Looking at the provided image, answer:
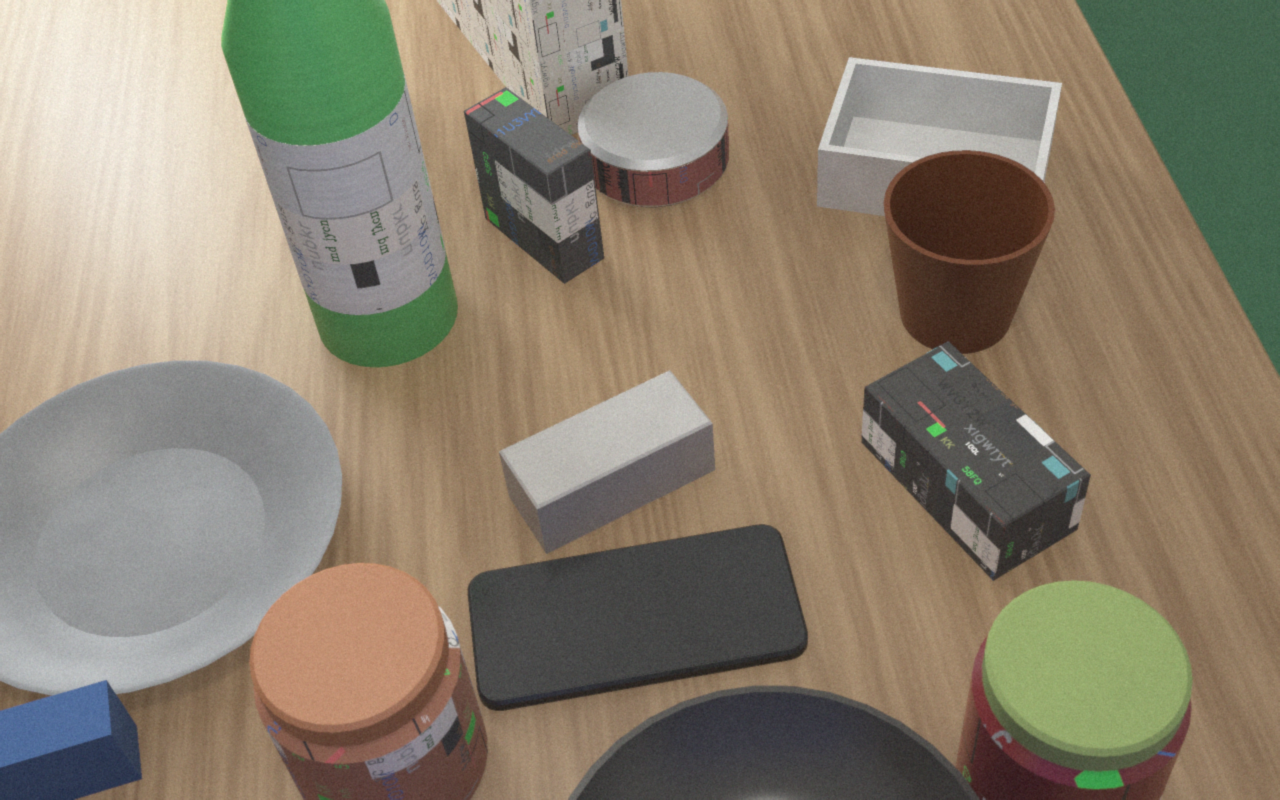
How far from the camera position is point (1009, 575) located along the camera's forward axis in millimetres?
692

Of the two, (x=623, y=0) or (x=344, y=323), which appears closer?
(x=344, y=323)

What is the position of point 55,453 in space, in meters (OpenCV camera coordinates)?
(-0.291, 0.027, 0.765)

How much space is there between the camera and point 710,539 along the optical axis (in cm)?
70.7

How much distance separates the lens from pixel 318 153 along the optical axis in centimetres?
69.3

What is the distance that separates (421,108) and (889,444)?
38.9cm

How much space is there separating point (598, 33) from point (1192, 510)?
0.41 m

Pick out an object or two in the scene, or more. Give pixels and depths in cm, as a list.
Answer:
- box [536,184]: 78.9 cm
- jar [368,689]: 56.5 cm

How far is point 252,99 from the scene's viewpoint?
0.68 metres

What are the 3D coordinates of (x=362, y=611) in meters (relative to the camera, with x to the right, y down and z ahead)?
(-0.106, 0.081, 0.588)

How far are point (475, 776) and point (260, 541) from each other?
17.4cm

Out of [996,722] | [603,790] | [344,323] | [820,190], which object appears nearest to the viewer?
[996,722]

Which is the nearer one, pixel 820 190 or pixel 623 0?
pixel 820 190

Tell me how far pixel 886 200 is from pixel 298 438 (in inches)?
12.18

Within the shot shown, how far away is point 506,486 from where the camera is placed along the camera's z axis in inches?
29.36

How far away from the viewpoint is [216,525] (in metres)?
0.74

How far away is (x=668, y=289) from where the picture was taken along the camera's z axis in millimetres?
824

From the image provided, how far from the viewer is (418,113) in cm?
93.8
